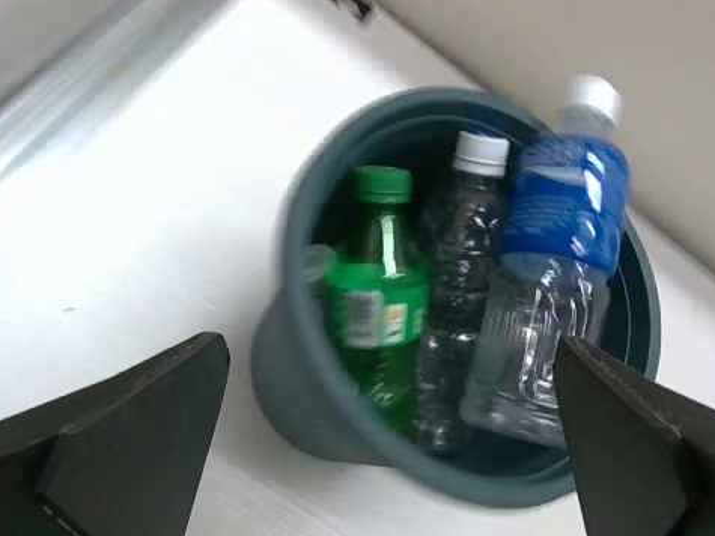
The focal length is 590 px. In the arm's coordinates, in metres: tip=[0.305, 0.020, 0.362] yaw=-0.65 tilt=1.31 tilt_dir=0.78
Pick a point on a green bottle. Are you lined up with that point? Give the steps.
Green bottle: at (378, 282)
Going straight down, the gripper lands at: (187, 460)
Gap right in the picture ≈ 0.057 m
Gap up in the picture ≈ 0.079 m
Picture right, in the arm's axes = (cos(yaw), sin(yaw)) = (cos(-0.65), sin(-0.65)) = (0.796, -0.605)
Picture up, in the arm's axes = (-sin(yaw), cos(yaw)) = (0.605, 0.796)
Move = gap right × picture right + gap up × picture up = 0.057 × (0.796, -0.605) + 0.079 × (0.605, 0.796) = (0.093, 0.028) m
Goal = tip + move = (0.305, 0.020) + (0.093, 0.028) = (0.398, 0.048) m
Length of the move = √(0.093² + 0.028²) = 0.097 m
Lined up (within 0.02 m)? 0.097 ≥ 0.02, so no
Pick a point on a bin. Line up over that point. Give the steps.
Bin: at (498, 459)
Going straight down, the gripper lands at: (187, 460)
Gap right in the picture ≈ 0.133 m
Gap up in the picture ≈ -0.010 m
Picture right, in the arm's axes = (cos(yaw), sin(yaw)) = (cos(-0.65), sin(-0.65)) = (0.796, -0.605)
Picture up, in the arm's axes = (-sin(yaw), cos(yaw)) = (0.605, 0.796)
Move = gap right × picture right + gap up × picture up = 0.133 × (0.796, -0.605) + (-0.010) × (0.605, 0.796) = (0.100, -0.088) m
Goal = tip + move = (0.305, 0.020) + (0.100, -0.088) = (0.405, -0.068) m
Length of the move = √(0.100² + (-0.088)²) = 0.133 m
Lined up to begin with (within 0.02 m)? 0.133 ≥ 0.02, so no
